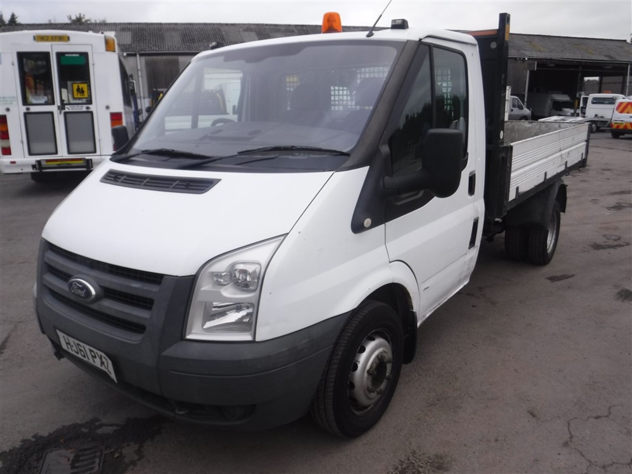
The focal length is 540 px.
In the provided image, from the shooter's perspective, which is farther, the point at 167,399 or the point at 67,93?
the point at 67,93

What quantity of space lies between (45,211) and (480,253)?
7.15m

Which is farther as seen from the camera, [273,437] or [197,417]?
[273,437]

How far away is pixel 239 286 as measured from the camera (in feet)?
7.54

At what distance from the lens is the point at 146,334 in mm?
2352

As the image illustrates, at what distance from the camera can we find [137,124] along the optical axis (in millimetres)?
15656

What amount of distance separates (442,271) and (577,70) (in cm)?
3960

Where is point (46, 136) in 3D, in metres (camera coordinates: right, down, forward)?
(-5.20, -1.94, 10.37)

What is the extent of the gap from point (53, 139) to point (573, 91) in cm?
4073

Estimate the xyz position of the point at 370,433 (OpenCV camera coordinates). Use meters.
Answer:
(0.31, 1.13, 3.09)

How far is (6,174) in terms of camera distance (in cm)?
1361

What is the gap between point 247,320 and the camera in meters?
2.31

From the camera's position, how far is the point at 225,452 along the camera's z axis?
295 cm

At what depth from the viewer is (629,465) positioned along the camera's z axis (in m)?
2.83

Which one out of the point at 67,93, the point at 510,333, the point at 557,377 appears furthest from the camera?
the point at 67,93

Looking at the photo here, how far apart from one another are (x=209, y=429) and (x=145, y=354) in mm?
483

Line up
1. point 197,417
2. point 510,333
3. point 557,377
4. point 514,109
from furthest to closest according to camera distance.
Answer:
point 514,109
point 510,333
point 557,377
point 197,417

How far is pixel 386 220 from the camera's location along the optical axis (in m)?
2.89

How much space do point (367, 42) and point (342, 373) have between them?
190 cm

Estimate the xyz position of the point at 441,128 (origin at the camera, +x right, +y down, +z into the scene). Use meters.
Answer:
(0.78, -0.67, 3.31)

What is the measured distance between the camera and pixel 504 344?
4.21 metres

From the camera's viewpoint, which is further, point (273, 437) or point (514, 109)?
point (514, 109)

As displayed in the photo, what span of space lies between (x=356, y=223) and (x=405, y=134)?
0.66 meters
